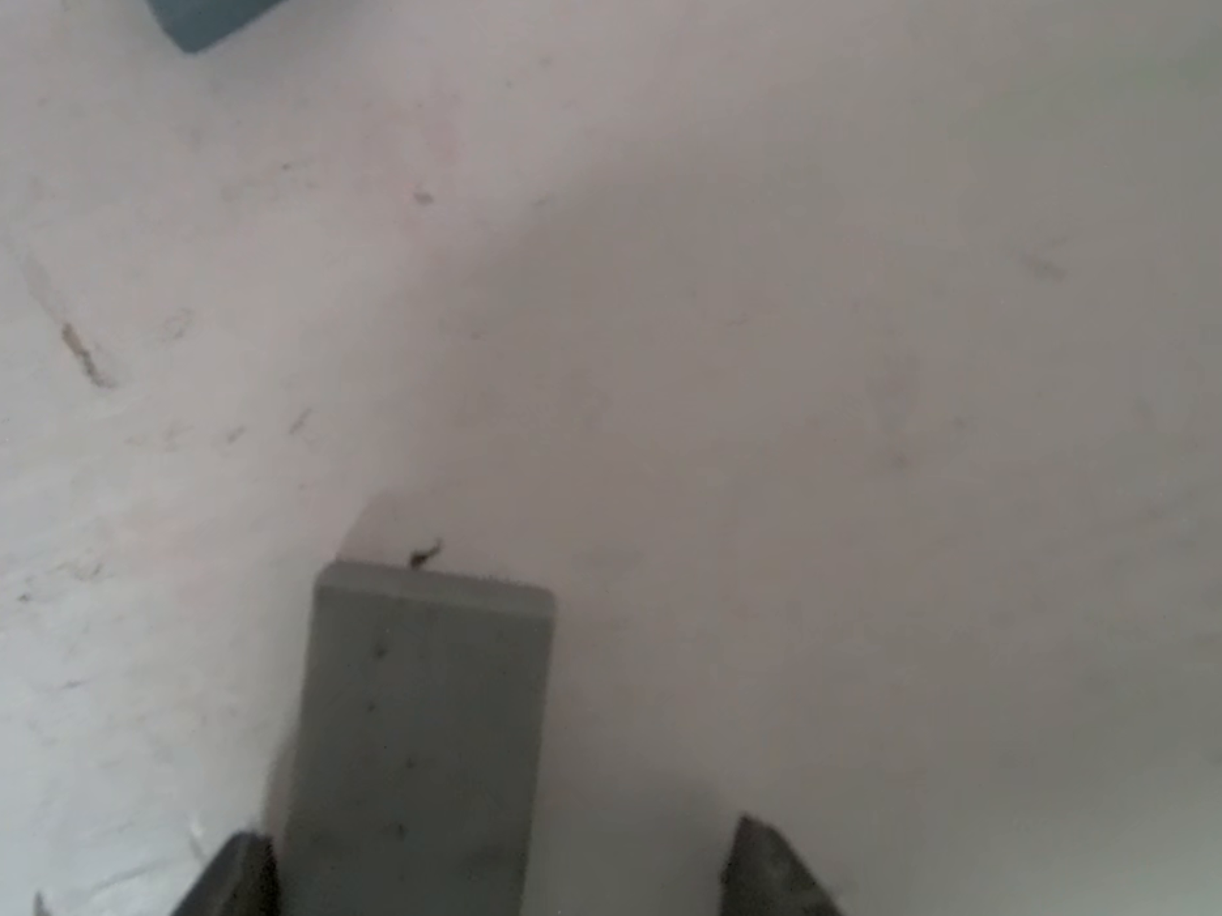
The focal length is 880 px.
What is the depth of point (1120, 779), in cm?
9.7
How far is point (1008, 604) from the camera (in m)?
0.097
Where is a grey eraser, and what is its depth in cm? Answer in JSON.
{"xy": [404, 847], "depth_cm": 8.9}
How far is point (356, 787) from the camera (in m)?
0.089
